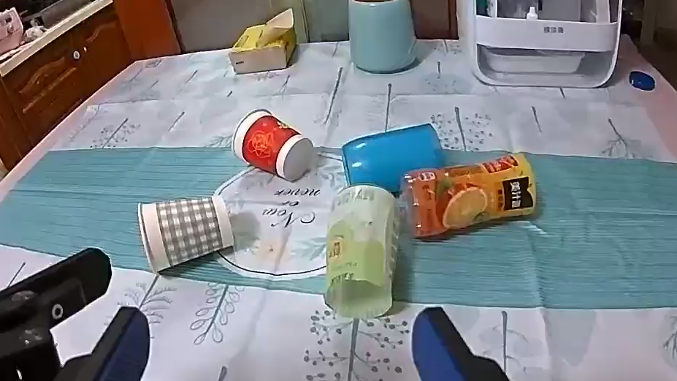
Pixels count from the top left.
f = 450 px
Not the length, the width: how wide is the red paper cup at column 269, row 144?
Approximately 5.9 centimeters.
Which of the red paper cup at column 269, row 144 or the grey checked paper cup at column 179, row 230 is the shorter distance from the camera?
The grey checked paper cup sits closer.
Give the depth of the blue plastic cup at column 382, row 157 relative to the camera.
Its depth is about 44.7 centimeters.
